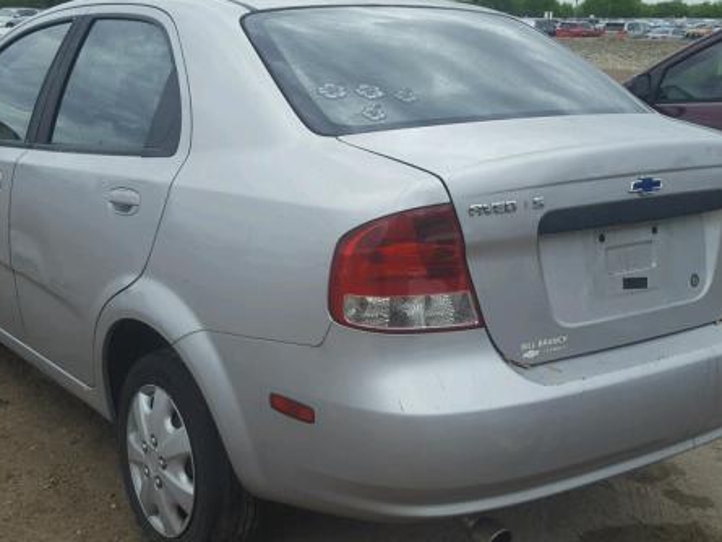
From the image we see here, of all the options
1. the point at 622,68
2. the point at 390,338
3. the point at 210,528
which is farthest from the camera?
the point at 622,68

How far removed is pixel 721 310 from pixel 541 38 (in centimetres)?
134

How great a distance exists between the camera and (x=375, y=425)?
7.68 feet

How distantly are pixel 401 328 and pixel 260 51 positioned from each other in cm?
103

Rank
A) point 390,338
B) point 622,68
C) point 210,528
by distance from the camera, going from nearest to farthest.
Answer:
point 390,338, point 210,528, point 622,68

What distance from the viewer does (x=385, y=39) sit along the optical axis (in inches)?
125

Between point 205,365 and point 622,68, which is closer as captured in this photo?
point 205,365

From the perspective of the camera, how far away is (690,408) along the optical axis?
272 cm

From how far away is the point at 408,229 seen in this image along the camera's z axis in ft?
7.65

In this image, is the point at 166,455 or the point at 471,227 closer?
the point at 471,227

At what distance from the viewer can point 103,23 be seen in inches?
141

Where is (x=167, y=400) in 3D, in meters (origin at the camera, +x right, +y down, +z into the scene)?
(-0.55, 0.37, 2.92)

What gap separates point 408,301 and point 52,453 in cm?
205

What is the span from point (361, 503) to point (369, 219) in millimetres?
696

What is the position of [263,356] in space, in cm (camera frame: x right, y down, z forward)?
(-24, 21, 251)

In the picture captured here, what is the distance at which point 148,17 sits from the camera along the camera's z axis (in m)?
3.31

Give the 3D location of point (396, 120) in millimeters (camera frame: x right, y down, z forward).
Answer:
(97, -407, 2759)

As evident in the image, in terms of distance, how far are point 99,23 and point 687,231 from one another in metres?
2.13

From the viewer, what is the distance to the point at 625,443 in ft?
8.51

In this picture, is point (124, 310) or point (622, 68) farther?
point (622, 68)

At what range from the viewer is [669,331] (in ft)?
9.04

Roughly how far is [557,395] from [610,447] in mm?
242

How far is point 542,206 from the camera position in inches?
96.1
